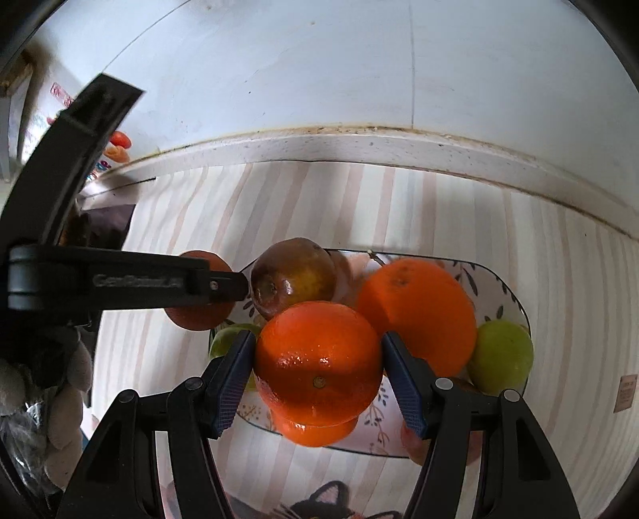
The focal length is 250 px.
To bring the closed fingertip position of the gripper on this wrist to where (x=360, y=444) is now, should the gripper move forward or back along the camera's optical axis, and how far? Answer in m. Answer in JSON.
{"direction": "forward", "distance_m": 0.022}

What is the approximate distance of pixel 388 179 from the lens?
0.243 meters

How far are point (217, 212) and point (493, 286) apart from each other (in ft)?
1.005

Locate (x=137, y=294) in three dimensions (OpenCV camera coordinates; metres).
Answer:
(-0.060, 0.008, 0.067)

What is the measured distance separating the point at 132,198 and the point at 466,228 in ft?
1.780

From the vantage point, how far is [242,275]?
6.21 inches

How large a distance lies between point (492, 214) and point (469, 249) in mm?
52

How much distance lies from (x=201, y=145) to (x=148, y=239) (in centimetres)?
16.2

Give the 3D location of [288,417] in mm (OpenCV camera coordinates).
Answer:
(-13, 65, 95)

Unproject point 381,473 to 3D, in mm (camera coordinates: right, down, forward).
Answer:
(56, 177, 156)

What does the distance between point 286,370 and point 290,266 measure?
8.1cm

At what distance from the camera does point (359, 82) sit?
0.552 feet

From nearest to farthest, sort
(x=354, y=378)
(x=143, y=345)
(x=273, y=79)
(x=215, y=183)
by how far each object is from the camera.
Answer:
(x=354, y=378)
(x=273, y=79)
(x=143, y=345)
(x=215, y=183)

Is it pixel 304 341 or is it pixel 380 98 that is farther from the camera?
pixel 380 98

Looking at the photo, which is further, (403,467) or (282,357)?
(403,467)

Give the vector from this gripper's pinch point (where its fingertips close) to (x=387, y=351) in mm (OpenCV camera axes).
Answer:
(29, -1, -29)

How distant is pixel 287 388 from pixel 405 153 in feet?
0.788

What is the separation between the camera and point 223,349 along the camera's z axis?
0.163 m

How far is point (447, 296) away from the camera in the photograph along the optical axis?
12.3 centimetres

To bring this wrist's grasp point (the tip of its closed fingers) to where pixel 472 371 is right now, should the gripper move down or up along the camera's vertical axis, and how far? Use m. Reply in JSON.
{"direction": "down", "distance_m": 0.028}

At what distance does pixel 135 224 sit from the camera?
33.5 cm

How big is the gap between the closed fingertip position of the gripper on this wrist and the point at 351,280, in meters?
0.086

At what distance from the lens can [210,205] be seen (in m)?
0.294

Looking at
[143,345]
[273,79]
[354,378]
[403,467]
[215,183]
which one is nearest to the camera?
[354,378]

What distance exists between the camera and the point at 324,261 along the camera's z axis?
0.561 feet

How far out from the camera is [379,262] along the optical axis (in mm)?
190
